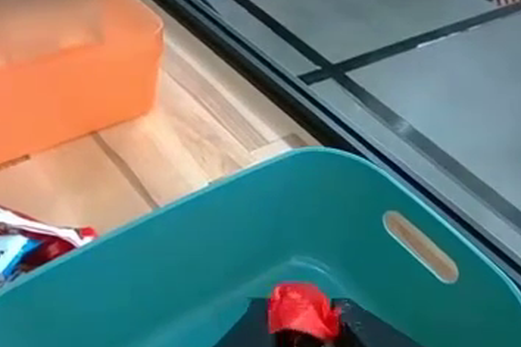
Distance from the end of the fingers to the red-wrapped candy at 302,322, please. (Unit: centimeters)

Looks like 1.5 cm.

